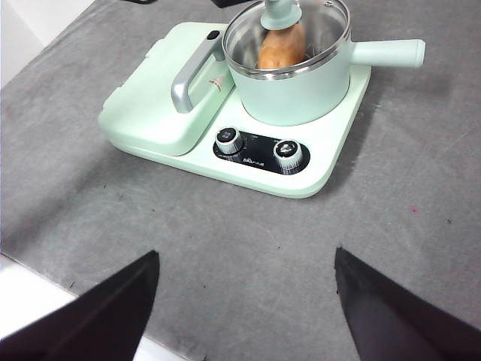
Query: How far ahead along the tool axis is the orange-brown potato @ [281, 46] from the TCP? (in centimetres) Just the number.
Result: 33.9
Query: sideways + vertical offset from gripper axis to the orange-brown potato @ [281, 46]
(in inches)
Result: right: 1.7 and up: 2.9
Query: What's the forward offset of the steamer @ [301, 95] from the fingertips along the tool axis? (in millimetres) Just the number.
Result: 308
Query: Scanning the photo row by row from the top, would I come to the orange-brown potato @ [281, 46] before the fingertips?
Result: yes
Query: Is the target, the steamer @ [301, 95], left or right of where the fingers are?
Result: right
